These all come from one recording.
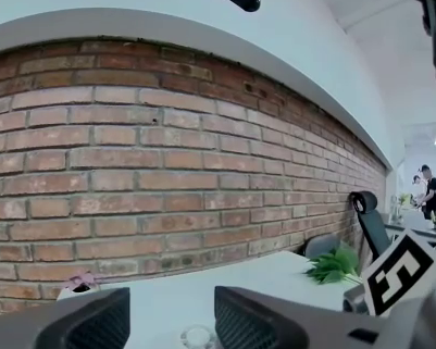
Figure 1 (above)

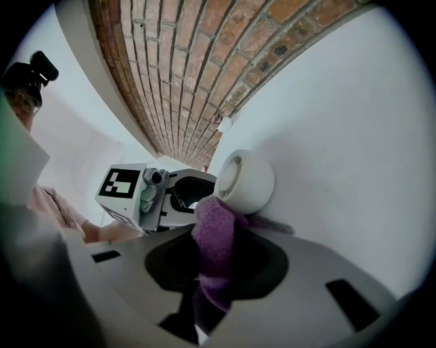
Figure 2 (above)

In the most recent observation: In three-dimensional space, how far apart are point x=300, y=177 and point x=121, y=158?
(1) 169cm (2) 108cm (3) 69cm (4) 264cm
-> 4
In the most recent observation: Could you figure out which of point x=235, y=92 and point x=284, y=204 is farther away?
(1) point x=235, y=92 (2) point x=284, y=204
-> 1
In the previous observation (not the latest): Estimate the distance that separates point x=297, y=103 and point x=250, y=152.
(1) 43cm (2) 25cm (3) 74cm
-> 1
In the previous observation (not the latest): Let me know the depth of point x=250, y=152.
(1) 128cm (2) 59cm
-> 2
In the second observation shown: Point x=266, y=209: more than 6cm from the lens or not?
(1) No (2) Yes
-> 2
